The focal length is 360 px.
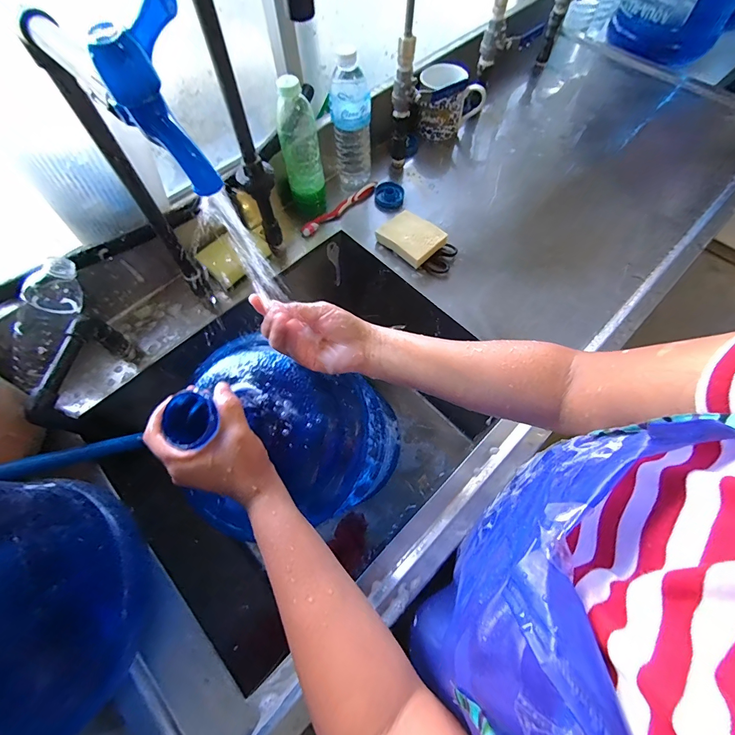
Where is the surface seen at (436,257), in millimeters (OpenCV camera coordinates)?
(119, -189, 625)

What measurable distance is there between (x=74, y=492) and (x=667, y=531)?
20.21 inches

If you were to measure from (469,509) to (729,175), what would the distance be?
2.691 feet

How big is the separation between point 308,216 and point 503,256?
14.44 inches

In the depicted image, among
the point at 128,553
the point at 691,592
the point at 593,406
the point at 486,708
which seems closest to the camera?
the point at 691,592

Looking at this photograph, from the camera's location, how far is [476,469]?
48.8cm

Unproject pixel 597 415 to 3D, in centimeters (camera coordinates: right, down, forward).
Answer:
(19.6, 4.1, 31.1)

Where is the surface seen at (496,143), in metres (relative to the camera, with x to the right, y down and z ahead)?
(0.294, -0.509, 0.826)

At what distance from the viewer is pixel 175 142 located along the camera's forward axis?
8.91 inches

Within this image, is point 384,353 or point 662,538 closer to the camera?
point 662,538

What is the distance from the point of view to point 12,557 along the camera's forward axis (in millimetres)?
279

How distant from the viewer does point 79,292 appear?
1.584ft

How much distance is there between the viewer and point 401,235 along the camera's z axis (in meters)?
0.610

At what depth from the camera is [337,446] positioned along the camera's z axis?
44.6 centimetres

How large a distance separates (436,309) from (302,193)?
30.7 cm

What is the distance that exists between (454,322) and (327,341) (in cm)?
27.1

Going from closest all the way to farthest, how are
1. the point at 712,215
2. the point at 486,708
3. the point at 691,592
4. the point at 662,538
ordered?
the point at 691,592 → the point at 662,538 → the point at 486,708 → the point at 712,215

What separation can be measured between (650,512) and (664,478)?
20mm

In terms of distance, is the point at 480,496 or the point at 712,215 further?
the point at 712,215

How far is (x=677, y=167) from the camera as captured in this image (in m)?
0.718

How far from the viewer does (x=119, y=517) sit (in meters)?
0.396

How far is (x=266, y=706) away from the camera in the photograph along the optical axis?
0.378 metres
